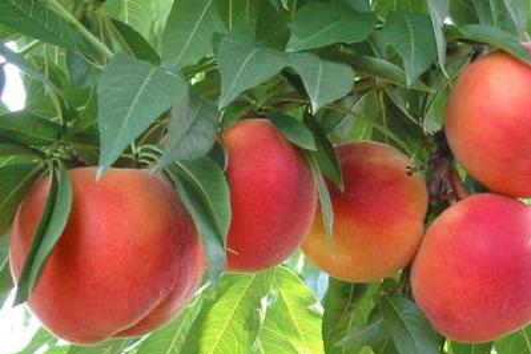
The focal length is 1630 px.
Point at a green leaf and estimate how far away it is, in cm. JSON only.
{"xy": [47, 232], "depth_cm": 64.1}
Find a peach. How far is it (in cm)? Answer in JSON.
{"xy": [112, 256], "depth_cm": 65.6}
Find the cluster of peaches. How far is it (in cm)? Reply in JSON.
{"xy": [370, 224], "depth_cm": 75.4}
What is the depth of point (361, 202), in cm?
75.6
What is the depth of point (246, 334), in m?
0.88
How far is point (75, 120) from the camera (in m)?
0.69
